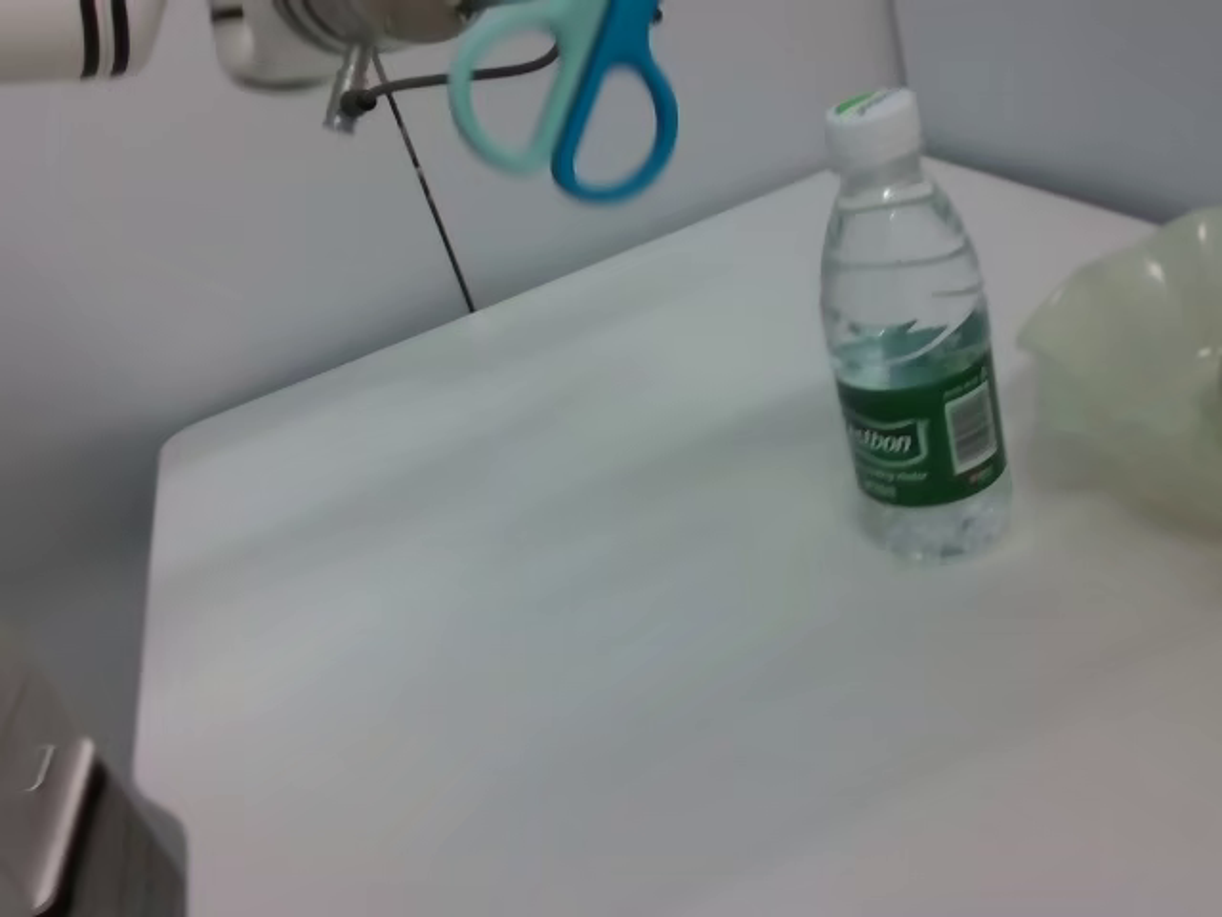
How much does the bottle at (905,306) measure along its longest side?
Approx. 18.1 centimetres

I need the width of the bottle at (905,306).
Approx. 5.8 centimetres

depth of the bottle at (905,306)
Approx. 41.4 centimetres

